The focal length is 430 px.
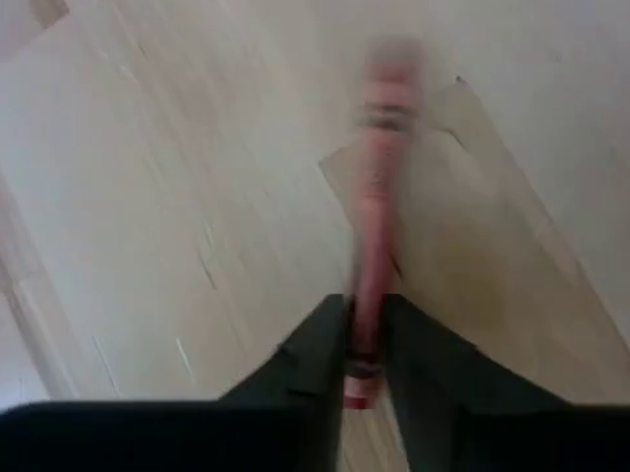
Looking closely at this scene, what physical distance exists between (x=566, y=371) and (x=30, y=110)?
0.159 meters

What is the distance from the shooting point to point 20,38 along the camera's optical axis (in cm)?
12.7

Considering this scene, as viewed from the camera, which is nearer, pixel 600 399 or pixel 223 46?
pixel 600 399

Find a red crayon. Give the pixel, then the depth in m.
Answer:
[377,197], 0.098 m

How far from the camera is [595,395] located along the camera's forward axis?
0.305ft

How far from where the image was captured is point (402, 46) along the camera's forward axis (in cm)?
10.3

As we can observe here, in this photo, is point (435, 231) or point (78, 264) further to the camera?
point (78, 264)

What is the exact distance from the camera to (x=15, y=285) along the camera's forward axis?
0.125m

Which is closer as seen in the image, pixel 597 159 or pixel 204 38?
pixel 597 159

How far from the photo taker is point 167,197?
0.116 m

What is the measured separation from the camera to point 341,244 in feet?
0.346

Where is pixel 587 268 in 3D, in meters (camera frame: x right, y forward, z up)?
(0.062, 0.094, -0.007)

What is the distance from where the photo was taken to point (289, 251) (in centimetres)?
10.8

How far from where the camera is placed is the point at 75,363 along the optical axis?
0.121 metres

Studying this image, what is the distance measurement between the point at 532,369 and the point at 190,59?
0.380ft

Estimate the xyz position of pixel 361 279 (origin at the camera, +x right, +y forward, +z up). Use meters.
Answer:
(0.011, 0.099, -0.010)

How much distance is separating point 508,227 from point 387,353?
4.0cm
